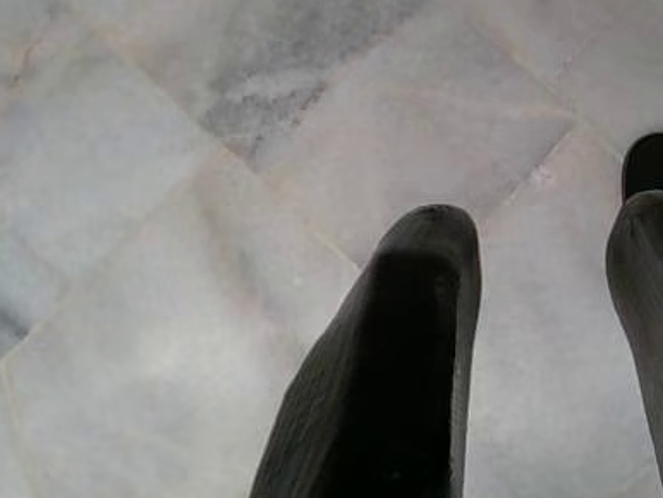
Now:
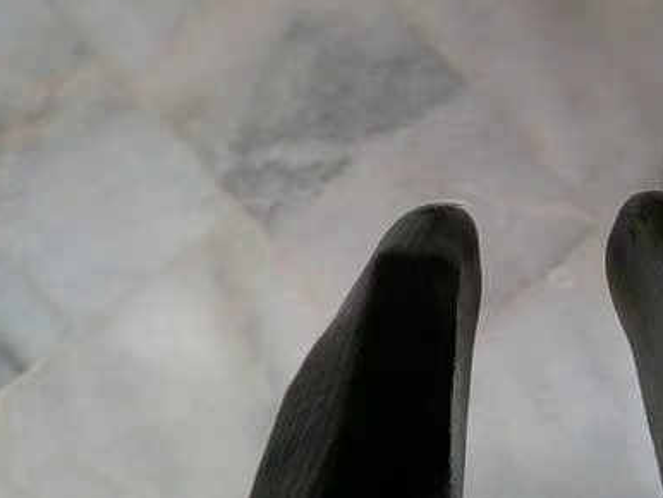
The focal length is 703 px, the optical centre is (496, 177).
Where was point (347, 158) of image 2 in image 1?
[324, 83]
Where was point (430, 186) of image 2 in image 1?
[407, 100]
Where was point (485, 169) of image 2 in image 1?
[459, 77]
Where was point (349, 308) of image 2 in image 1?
on the gripper
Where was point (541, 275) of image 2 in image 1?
[525, 176]
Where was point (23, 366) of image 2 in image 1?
[24, 330]
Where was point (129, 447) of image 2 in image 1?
[135, 398]
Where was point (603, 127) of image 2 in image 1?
[571, 22]
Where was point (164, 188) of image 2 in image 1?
[146, 134]
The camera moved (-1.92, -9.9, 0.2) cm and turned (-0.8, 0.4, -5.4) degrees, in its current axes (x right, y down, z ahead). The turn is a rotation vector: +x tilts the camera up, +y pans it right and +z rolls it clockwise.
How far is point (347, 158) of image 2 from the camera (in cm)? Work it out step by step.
Same point in image 1: (324, 83)
Lens distortion: small
With the camera's turn undone = (324, 83) rotated by (0.8, -0.4, 5.4) degrees = (329, 57)
Shift in y = 57 − 158 = -101 px
Pixels from centre = 57 − 177 = -120 px
Depth = (focal length × move down − pixels from centre × move ahead) ÷ shift = (703 × (-9.9) − (-120) × 0.2) ÷ (-101) = (-6959.7 − (-24)) ÷ (-101) = -6935.7 ÷ (-101) = 68.7 cm
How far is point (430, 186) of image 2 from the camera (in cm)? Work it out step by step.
Same point in image 1: (407, 100)
Lens distortion: small
With the camera's turn undone = (407, 100) rotated by (0.8, -0.4, 5.4) degrees = (410, 82)
Shift in y = 82 − 186 = -104 px
Pixels from centre = 82 − 177 = -95 px
Depth = (focal length × move down − pixels from centre × move ahead) ÷ shift = (703 × (-9.9) − (-95) × 0.2) ÷ (-104) = (-6959.7 − (-19)) ÷ (-104) = -6940.7 ÷ (-104) = 66.7 cm
